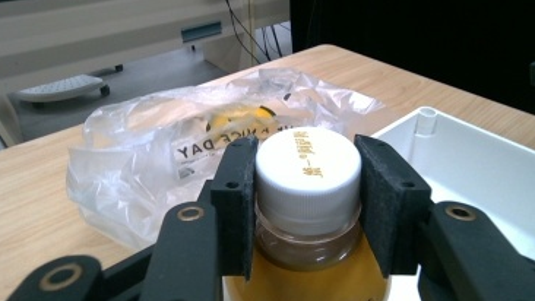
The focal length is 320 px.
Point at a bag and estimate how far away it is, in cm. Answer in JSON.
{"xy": [145, 159], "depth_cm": 27.5}
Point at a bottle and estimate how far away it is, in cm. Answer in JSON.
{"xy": [316, 278], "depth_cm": 7.8}
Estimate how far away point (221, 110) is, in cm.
39.2
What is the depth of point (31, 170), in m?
0.387
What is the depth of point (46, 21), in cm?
115.3
